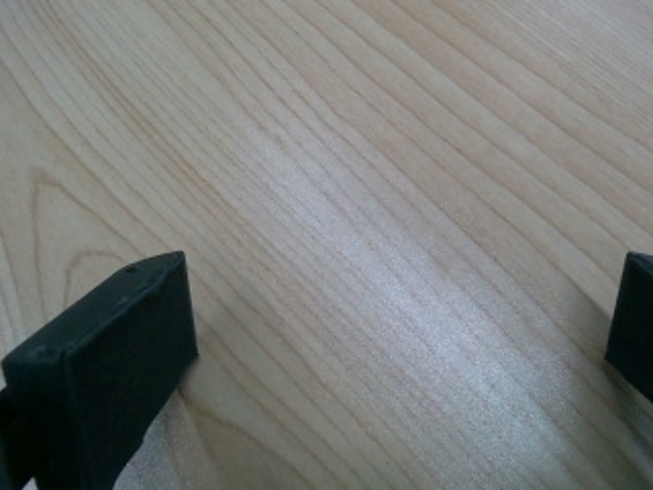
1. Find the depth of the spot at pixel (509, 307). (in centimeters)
~9.9cm
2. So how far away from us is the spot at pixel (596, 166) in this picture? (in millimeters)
~114mm
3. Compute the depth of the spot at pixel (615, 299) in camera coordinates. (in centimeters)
~9.8cm
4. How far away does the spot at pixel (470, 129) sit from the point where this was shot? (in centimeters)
~12.3cm
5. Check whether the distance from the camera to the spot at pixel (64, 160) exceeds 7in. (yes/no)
No
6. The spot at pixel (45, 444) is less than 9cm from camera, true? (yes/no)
Yes
